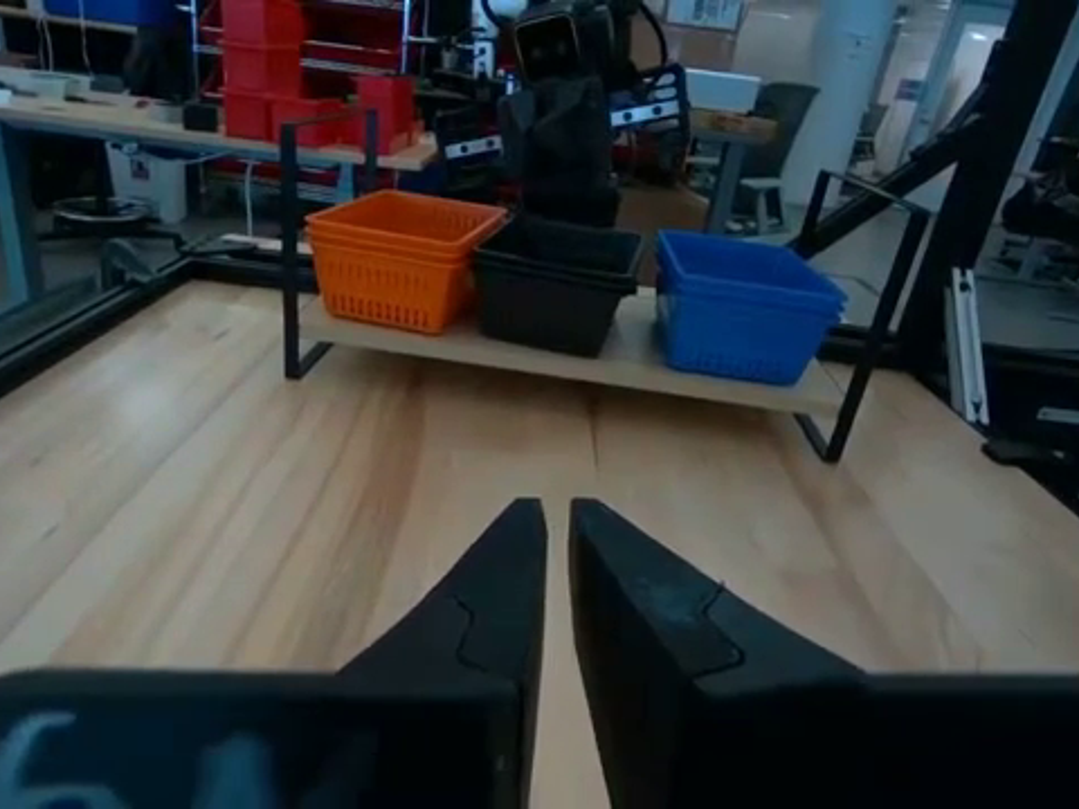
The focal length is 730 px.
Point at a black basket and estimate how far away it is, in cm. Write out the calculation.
Pixel: (554, 268)
Edges: (474, 272), (620, 297)
Size in the image = √((620 − 474)² + (297 − 272)²) = 148 px
Physical size ≈ 10.2 cm
Distance = focal length × physical size / size in the image = 730 × 10.2 / 148 = 50.3 cm
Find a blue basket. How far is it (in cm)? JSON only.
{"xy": [749, 306], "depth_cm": 49.1}
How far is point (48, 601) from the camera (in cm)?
31.3
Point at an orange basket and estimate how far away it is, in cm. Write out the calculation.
Pixel: (394, 239)
Edges: (313, 246), (468, 271)
Size in the image = √((468 − 313)² + (271 − 246)²) = 157 px
Physical size ≈ 10.8 cm
Distance = focal length × physical size / size in the image = 730 × 10.8 / 157 = 50.2 cm
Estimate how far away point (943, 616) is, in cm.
38.0
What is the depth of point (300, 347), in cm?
58.9
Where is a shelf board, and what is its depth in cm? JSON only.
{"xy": [628, 367], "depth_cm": 52.6}
